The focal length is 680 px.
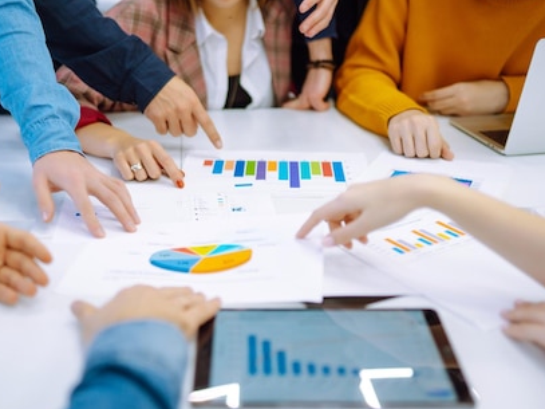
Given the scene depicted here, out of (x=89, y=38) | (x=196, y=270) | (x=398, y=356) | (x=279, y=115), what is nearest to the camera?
(x=398, y=356)

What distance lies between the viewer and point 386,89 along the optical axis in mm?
1495

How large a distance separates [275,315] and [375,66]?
3.30ft

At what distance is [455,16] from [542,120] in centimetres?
42

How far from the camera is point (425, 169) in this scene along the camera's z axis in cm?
125

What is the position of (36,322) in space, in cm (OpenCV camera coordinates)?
(-26, 13, 74)

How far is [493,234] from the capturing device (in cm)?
81

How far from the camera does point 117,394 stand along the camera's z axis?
52 centimetres

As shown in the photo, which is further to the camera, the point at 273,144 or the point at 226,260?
the point at 273,144

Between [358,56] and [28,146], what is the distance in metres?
0.88

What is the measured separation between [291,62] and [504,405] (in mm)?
1241

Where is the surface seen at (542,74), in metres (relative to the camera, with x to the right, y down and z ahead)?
(0.47, -0.23, 1.22)

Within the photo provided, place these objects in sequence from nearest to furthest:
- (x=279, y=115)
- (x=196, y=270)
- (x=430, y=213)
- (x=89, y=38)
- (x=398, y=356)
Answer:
(x=398, y=356), (x=196, y=270), (x=430, y=213), (x=89, y=38), (x=279, y=115)

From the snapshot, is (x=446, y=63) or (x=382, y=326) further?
(x=446, y=63)

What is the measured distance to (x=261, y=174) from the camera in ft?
3.89

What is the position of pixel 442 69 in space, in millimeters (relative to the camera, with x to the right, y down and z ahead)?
(407, -325, 1660)

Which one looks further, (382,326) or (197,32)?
(197,32)

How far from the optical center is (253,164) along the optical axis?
1236mm

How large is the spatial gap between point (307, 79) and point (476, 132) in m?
0.43

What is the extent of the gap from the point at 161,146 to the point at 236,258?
44 centimetres

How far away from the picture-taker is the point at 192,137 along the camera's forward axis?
1367 mm

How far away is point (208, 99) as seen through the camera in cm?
163

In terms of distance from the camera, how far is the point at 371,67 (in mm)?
1625
